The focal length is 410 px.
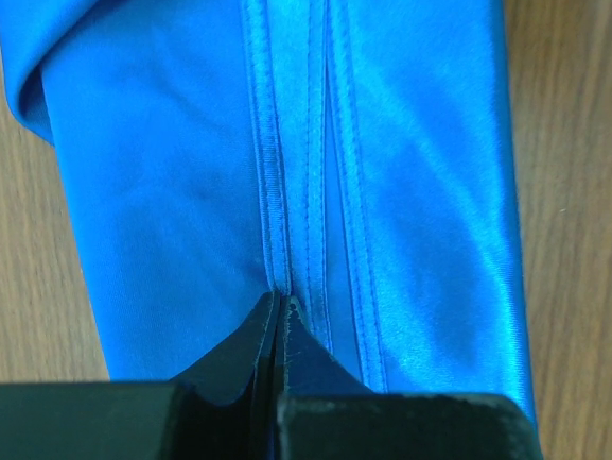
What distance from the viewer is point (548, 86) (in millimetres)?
145

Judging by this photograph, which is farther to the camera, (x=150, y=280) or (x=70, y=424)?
(x=150, y=280)

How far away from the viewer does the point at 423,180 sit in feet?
0.468

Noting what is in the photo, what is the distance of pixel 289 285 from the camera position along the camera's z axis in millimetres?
146

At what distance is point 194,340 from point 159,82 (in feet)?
0.290

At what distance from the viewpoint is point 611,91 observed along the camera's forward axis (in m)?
0.145

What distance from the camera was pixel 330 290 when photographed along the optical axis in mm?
150

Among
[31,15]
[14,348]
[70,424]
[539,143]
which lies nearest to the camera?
[70,424]

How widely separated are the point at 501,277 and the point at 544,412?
0.232 feet

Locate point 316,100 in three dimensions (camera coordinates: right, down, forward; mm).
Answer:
(4, -44, 140)

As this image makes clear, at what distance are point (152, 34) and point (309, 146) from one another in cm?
6.3

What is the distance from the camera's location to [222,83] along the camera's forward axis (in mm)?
138

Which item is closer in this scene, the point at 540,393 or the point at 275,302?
the point at 275,302

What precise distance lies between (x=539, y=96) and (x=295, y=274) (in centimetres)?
10.7

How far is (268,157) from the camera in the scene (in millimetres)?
141

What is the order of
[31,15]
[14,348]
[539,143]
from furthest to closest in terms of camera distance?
[14,348] > [539,143] > [31,15]

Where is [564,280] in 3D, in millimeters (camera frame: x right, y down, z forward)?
(99, 20, 158)

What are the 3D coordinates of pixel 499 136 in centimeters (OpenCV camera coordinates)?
(6.4, -3.1, 13.7)

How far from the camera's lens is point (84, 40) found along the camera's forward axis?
132mm

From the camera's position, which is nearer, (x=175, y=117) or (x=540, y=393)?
(x=175, y=117)

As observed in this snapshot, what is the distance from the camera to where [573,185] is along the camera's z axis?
0.151 metres

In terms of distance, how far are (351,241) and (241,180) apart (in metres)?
0.044

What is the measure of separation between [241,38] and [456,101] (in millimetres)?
74
